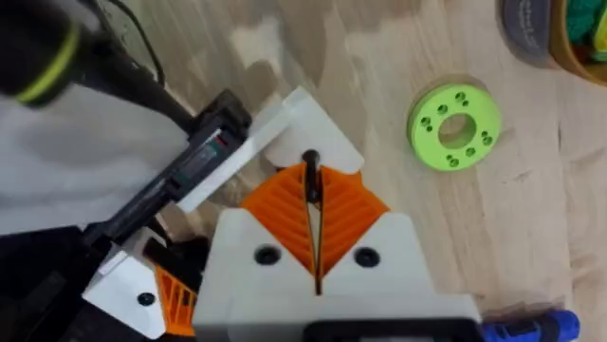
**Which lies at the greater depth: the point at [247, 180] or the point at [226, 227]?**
The point at [247, 180]

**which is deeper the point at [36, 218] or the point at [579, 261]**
The point at [579, 261]

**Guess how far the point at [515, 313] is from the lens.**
~452 mm

